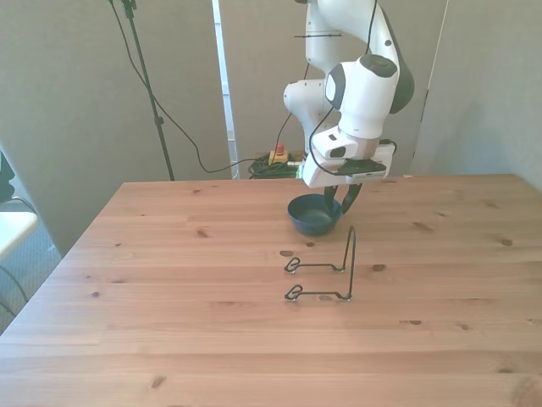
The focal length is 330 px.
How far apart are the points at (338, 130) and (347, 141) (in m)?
0.03
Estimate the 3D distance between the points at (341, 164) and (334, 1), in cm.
35.3
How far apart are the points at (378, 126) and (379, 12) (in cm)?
28.7
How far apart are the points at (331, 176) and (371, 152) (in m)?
0.09
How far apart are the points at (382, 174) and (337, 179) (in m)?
0.11
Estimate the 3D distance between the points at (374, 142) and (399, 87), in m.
0.13
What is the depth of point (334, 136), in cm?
65.4
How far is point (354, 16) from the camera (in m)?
0.72
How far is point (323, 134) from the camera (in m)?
0.67
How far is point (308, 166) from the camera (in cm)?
67.4
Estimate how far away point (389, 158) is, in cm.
70.7
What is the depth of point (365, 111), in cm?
58.9
